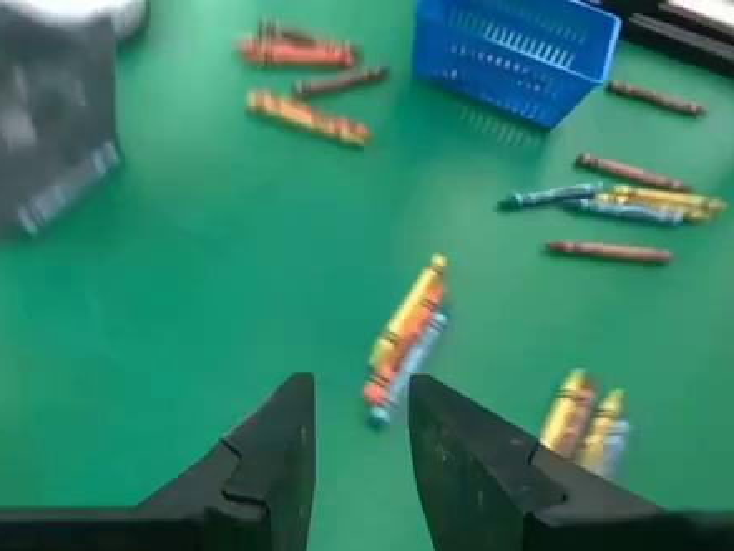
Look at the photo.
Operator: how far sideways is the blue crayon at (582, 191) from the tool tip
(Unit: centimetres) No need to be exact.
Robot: My estimate is 18 centimetres to the right.
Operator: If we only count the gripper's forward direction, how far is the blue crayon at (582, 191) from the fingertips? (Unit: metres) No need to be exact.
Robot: Approximately 0.30 metres.
